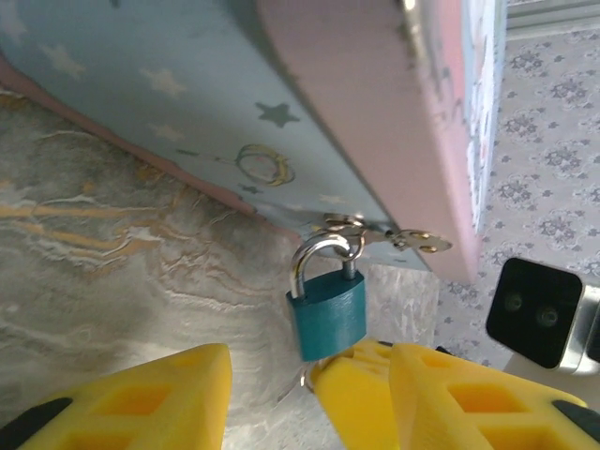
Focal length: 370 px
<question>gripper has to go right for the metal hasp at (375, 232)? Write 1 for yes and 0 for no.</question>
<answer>1</answer>
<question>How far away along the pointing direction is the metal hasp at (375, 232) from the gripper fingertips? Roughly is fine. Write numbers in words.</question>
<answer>thirty-four millimetres</answer>
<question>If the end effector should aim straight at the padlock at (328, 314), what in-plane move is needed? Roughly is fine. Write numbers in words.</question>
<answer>six millimetres to the right, four millimetres up</answer>
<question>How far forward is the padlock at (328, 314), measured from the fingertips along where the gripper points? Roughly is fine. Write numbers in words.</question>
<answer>thirteen millimetres</answer>
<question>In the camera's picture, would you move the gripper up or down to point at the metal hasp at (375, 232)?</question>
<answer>up</answer>
